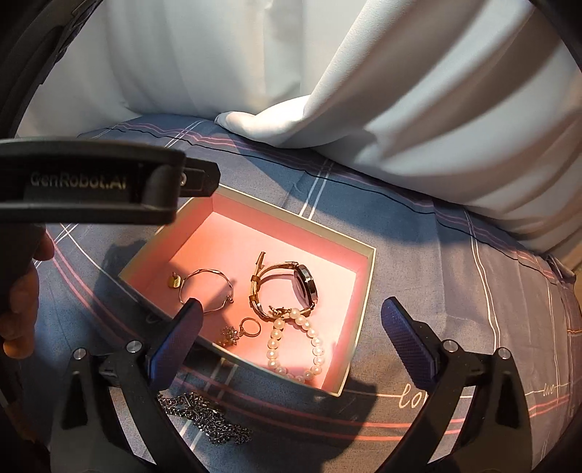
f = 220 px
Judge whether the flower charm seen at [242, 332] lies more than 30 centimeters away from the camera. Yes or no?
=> no
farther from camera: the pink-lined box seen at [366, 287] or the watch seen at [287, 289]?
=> the watch
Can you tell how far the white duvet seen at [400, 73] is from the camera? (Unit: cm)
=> around 16.4 centimeters
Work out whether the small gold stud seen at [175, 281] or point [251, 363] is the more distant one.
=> the small gold stud seen at [175, 281]
